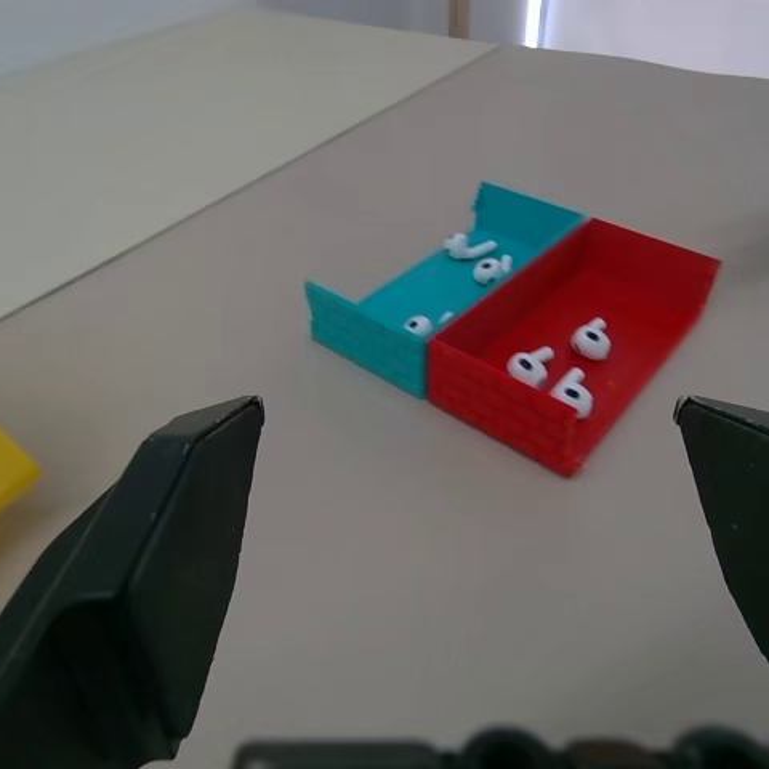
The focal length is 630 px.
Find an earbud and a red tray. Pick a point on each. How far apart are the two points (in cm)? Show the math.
Earbud: pixel (572, 388), depth ≈ 26.2 cm
Red tray: pixel (636, 281), depth ≈ 34.3 cm
Offset in the image plane ≈ 8.1 cm
Depth offset = 34.3 - 26.2 = 8.1 cm
Straight-line distance = √(offset in the image plane² + depth offset²) = √(8.1² + 8.1²) = 11.5 cm
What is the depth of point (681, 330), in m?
0.315
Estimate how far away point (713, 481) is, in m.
0.091
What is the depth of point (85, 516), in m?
0.067
